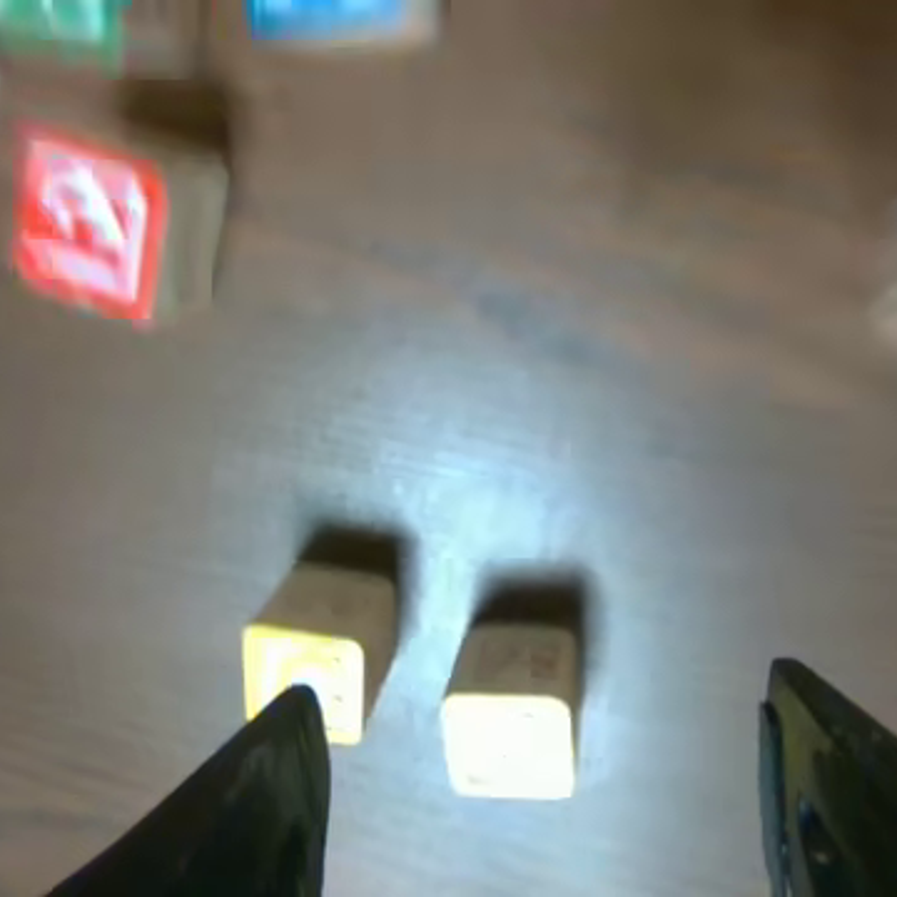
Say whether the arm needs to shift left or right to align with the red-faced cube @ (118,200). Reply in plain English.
The side of the gripper that the red-faced cube @ (118,200) is on is the left.
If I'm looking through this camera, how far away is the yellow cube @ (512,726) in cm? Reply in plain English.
The estimated depth of the yellow cube @ (512,726) from the camera is 19.2 cm.
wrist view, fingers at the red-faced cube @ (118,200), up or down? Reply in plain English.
For the jaws to point directly at the red-faced cube @ (118,200), the camera frame direction is up.
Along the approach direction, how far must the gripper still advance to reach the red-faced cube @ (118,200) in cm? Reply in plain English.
The along-axis distance from the fingertips to the red-faced cube @ (118,200) works out to 9.1 cm.
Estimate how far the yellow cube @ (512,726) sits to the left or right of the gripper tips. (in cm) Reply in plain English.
Lining my fingers up with the yellow cube @ (512,726) takes a sideways move of 0.3 cm to the left.
